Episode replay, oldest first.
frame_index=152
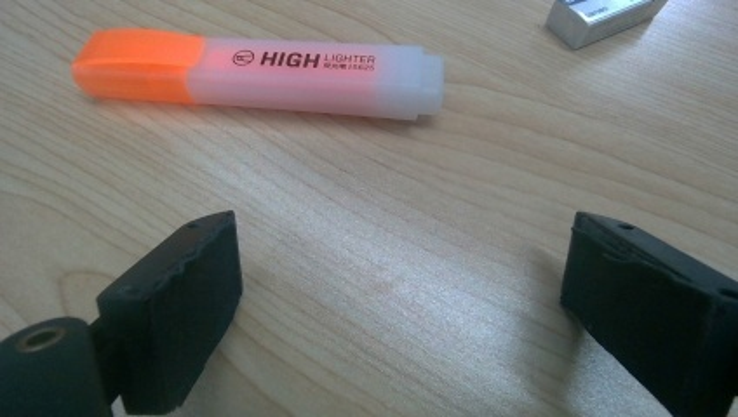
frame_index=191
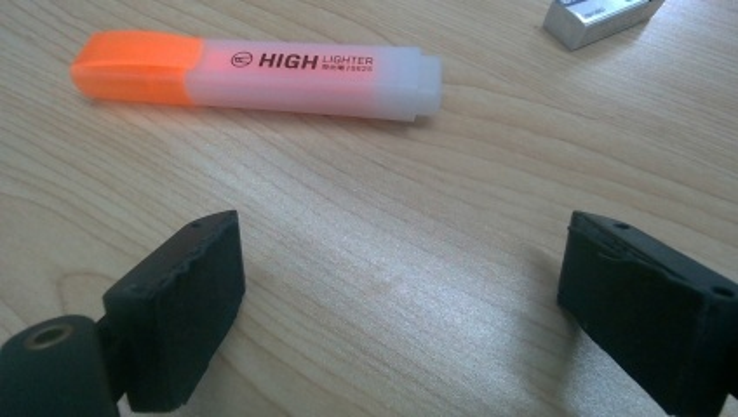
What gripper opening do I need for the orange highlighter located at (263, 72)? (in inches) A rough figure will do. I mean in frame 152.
1 in.

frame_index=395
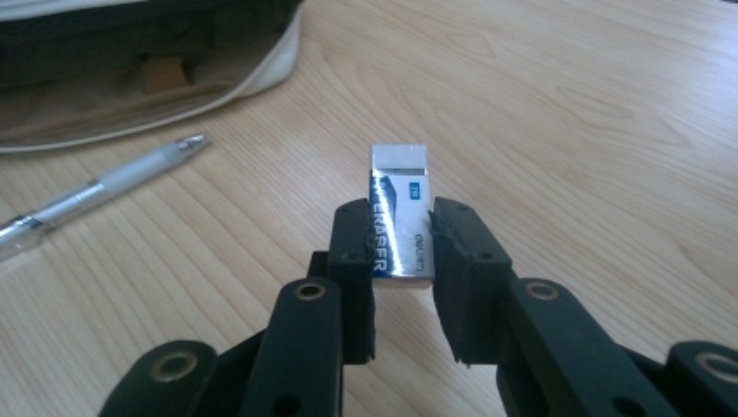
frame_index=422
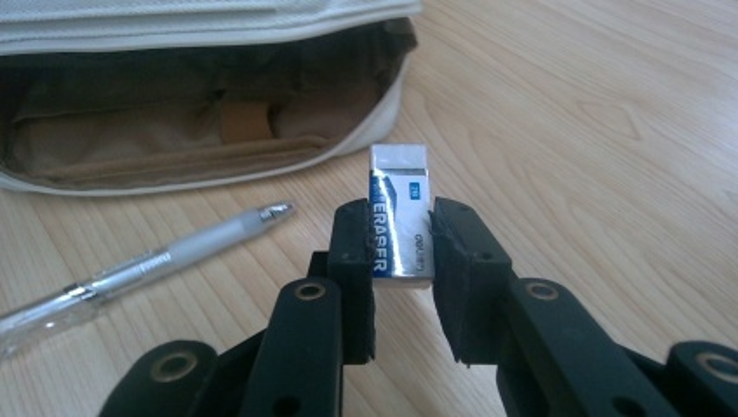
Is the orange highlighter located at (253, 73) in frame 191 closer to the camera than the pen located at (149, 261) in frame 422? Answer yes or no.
Yes.

